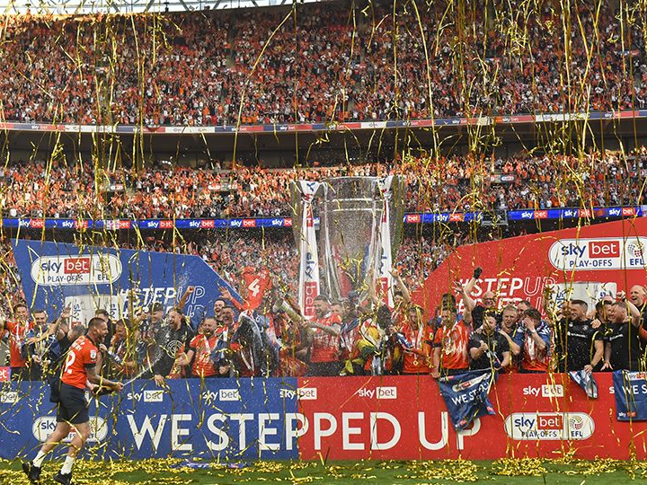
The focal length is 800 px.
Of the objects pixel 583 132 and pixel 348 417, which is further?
pixel 348 417

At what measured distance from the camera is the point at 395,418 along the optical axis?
794cm

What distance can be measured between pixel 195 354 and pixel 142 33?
23501 mm

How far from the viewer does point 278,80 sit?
31.2m

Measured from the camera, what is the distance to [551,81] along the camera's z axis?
29.3 metres

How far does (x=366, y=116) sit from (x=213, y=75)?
6.63 meters

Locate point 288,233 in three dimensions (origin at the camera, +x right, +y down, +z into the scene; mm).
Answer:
(-1224, -302, 28345)

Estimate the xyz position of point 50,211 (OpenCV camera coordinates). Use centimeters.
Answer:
(-946, -108, 2781)

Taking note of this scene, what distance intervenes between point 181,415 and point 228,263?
715 inches

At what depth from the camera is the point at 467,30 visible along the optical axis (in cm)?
523

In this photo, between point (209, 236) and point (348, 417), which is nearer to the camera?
point (348, 417)

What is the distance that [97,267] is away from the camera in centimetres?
914

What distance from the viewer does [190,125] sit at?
96.8 ft

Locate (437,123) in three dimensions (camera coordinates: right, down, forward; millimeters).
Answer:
(3964, -4152, 27949)

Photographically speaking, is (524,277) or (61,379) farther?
(524,277)

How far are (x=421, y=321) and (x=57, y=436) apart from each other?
3.74 metres

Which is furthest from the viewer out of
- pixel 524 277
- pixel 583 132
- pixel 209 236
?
pixel 209 236

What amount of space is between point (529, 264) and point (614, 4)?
85.3 ft

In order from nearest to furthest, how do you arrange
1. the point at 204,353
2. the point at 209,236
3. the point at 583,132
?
the point at 583,132 < the point at 204,353 < the point at 209,236

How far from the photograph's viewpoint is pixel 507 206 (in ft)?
88.6

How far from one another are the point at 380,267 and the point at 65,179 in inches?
935

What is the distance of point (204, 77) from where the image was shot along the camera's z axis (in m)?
31.7

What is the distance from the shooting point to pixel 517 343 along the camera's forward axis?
816 cm
